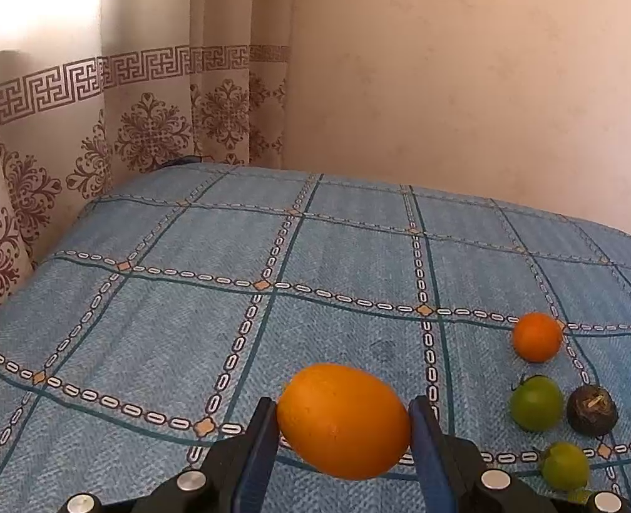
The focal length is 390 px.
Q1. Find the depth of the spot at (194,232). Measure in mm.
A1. 358 mm

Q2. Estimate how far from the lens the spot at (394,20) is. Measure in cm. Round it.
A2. 93 cm

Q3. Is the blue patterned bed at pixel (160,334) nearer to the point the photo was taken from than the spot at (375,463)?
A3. no

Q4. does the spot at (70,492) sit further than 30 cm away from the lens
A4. no

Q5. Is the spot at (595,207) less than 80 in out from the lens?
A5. yes

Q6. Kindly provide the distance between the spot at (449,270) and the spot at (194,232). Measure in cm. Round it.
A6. 24 cm

